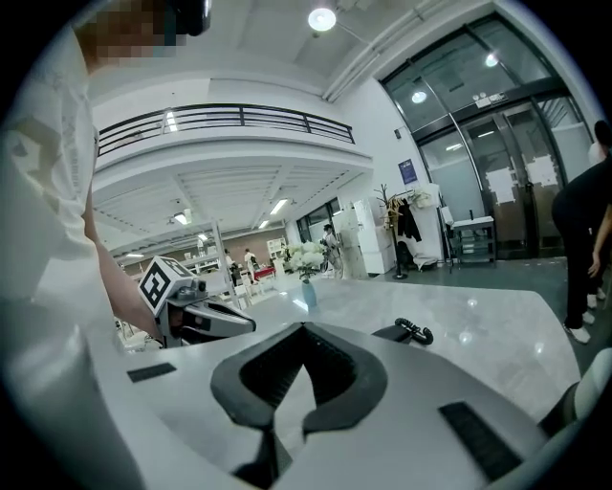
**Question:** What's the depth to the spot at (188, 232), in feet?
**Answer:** 6.0 feet

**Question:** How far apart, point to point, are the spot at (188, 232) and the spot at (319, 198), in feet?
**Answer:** 10.5 feet

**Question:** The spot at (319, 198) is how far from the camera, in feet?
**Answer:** 12.8 feet

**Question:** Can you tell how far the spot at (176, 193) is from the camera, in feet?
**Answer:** 6.2 feet

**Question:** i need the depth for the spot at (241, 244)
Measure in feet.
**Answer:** 13.2 feet

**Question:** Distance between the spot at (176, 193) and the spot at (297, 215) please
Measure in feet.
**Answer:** 10.0 feet

